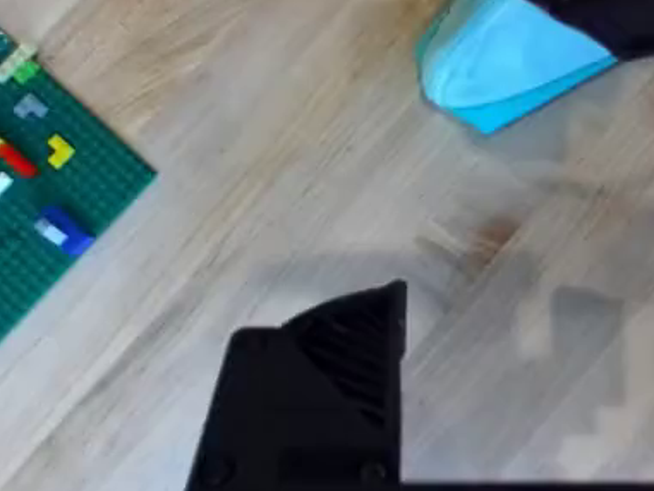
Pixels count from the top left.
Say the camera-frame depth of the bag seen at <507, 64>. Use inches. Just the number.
13.9
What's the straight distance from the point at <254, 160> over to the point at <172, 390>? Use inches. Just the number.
6.1
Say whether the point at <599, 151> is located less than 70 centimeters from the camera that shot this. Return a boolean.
true
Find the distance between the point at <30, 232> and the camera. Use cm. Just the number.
42.7
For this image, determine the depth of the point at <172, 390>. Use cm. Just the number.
40.3
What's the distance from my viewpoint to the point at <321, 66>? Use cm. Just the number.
42.0
